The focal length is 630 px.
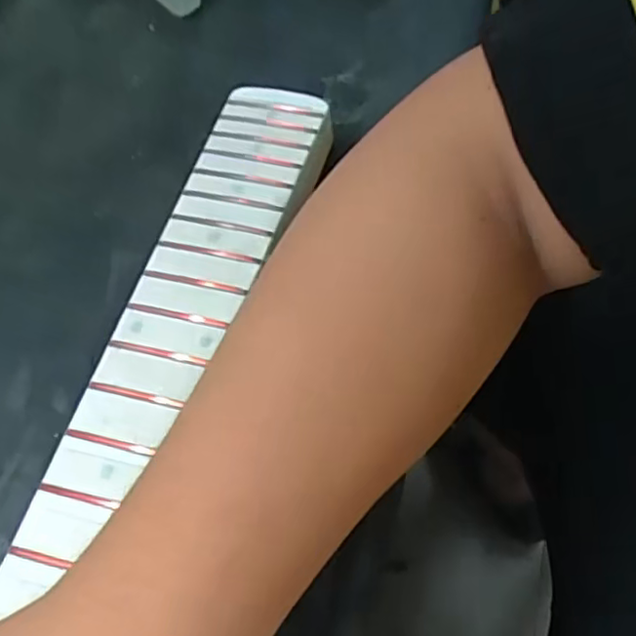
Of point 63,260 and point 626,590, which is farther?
point 626,590

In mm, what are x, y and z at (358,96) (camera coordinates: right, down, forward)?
(26, -138, 387)

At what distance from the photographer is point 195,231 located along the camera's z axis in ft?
1.035

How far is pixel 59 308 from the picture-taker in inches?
13.43

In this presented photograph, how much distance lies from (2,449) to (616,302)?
1.181 ft

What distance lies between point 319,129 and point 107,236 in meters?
0.130

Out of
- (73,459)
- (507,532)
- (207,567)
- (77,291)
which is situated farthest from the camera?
(507,532)

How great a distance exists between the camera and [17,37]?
44.4 cm

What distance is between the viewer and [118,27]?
425 mm

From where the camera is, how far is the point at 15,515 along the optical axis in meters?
0.296

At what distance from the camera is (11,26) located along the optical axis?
451 mm

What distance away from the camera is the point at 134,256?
349 mm

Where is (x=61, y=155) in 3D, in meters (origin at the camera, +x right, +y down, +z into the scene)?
(-0.149, -0.097, 0.394)

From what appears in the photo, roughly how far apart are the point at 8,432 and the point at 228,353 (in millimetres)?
144

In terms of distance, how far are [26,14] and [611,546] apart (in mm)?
582

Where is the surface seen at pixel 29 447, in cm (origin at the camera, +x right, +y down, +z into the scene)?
(-13.1, 5.9, 31.0)

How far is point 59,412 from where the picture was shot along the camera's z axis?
1.033 ft

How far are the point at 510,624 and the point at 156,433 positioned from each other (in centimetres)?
84.6

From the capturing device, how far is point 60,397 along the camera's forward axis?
31.8cm

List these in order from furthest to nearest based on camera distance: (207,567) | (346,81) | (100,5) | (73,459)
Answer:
(100,5)
(346,81)
(73,459)
(207,567)

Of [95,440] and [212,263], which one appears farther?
[212,263]

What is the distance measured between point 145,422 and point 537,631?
2.834 ft
